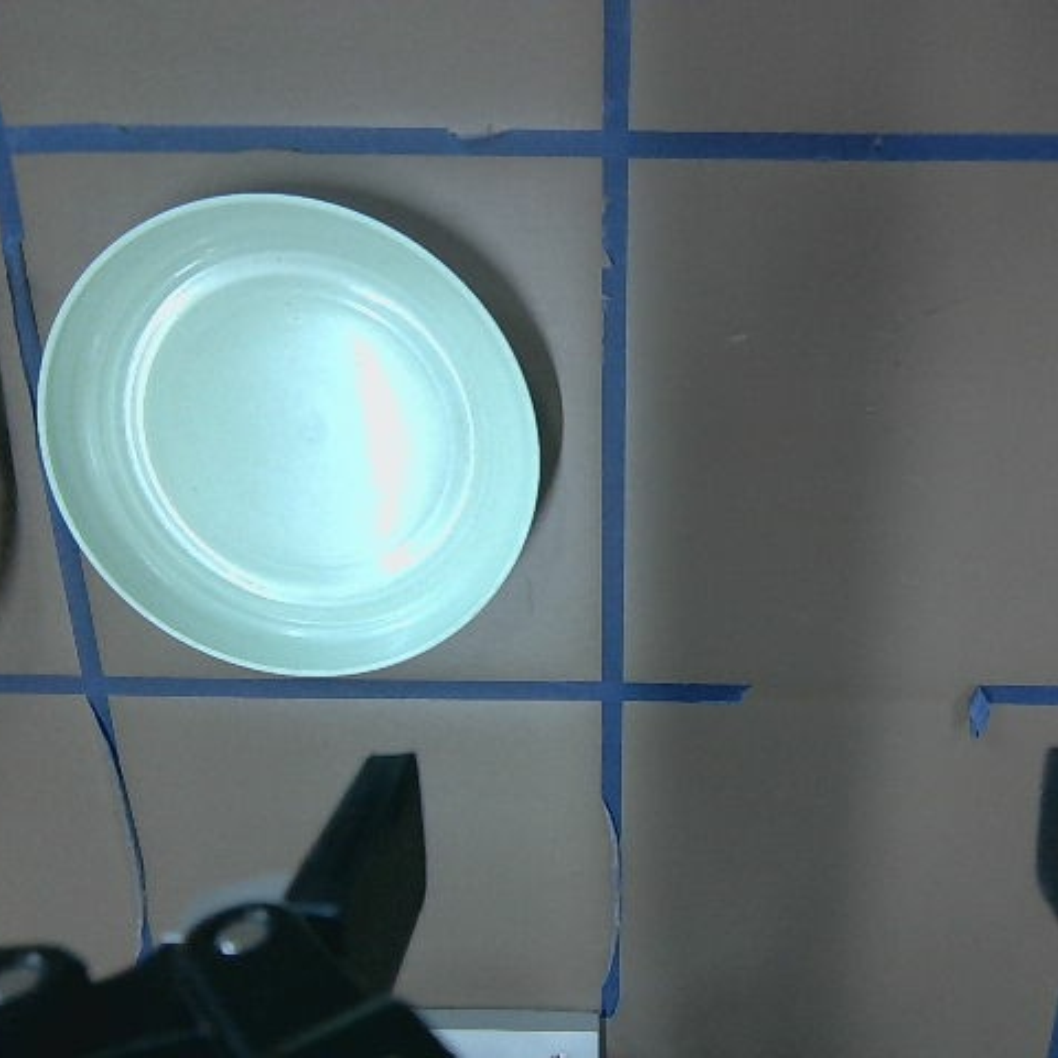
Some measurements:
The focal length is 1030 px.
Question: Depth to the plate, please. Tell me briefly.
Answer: The camera is 42.6 centimeters from the plate.

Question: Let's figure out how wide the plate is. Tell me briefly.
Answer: 19.6 centimeters

